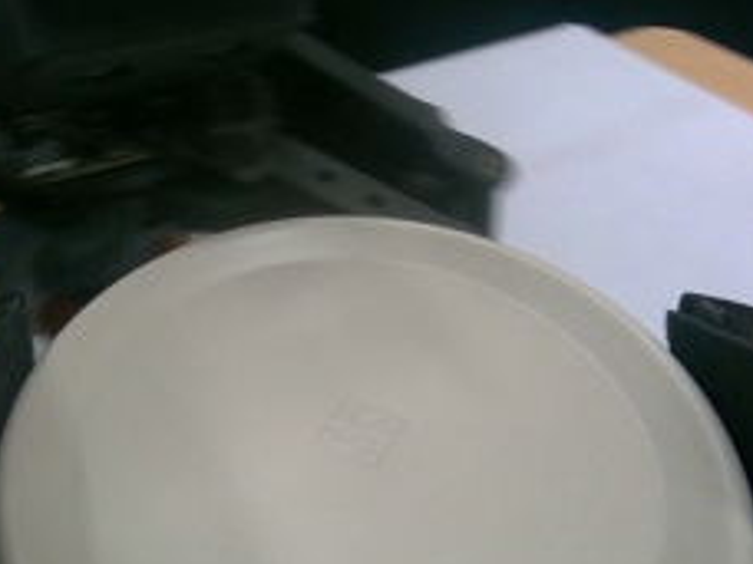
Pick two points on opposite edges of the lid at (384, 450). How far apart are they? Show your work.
True span ~ 7.5 cm
Opposite edges: (1, 450), (728, 450)
Span in pixels = 728 - 1 = 727 px
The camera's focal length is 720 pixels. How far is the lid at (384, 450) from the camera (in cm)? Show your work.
Depth = focal length * true span / span in pixels = 720 * 7.5 / 727 = 7.4 cm
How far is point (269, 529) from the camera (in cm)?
6.8
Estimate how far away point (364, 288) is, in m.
0.088
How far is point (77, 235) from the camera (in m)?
0.117
